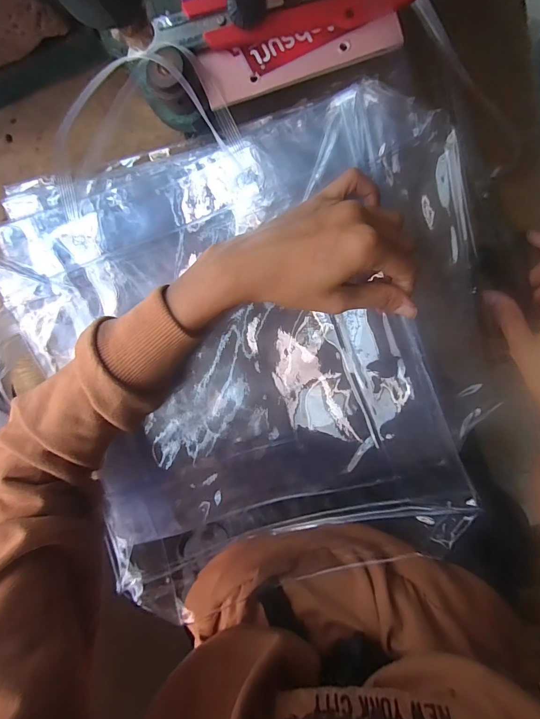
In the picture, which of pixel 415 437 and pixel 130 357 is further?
pixel 415 437

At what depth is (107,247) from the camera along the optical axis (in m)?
0.26

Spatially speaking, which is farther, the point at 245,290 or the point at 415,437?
the point at 415,437

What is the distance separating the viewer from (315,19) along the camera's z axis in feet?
0.64

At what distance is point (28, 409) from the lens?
22.5cm

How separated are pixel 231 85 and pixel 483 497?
41.3 cm

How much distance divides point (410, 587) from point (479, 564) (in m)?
0.07

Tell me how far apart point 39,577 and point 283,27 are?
347mm

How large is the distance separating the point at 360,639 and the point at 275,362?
0.21 meters

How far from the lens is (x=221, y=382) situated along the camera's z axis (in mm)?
290

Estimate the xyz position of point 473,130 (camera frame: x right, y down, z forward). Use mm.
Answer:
(147, -167, 243)

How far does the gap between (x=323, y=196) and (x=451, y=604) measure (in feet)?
1.10

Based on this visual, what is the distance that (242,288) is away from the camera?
0.669ft

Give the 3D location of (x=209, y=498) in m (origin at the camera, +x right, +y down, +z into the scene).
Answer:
(-0.050, 0.112, 0.307)

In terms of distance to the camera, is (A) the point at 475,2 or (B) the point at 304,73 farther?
(A) the point at 475,2

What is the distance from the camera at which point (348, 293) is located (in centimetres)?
21.0

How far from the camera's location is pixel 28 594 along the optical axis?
0.646 ft

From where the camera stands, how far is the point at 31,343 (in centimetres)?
27.3

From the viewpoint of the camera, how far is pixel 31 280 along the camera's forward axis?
26.1 centimetres

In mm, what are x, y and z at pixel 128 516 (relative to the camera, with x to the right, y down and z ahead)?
(-117, 127, 309)

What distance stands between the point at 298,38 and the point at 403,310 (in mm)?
182
